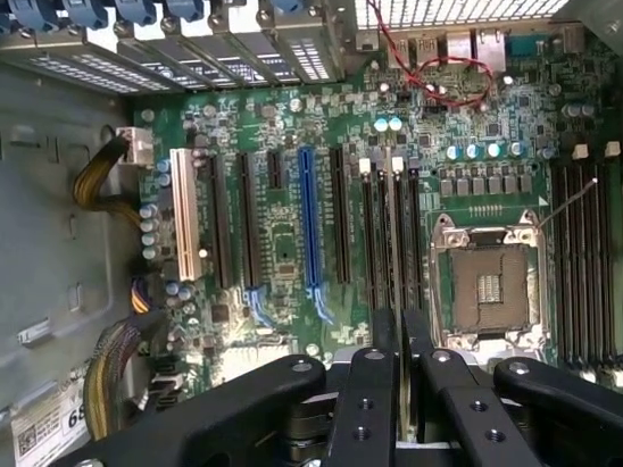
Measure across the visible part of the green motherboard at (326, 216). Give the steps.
True size ≈ 31.5 cm
Edges: (153, 230), (620, 194)
Size in pixels = √((620 - 153)² + (230 - 194)²) = 468 px
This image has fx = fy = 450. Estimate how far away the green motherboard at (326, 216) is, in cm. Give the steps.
Distance = focal length × true size / size in pixels = 450 × 31.5 / 468 = 30.3 cm
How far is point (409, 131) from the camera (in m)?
0.30
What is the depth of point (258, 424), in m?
0.09
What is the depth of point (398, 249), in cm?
29.7
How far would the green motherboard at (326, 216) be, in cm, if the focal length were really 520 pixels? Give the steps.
Distance = focal length × true size / size in pixels = 520 × 31.5 / 468 = 35.0 cm
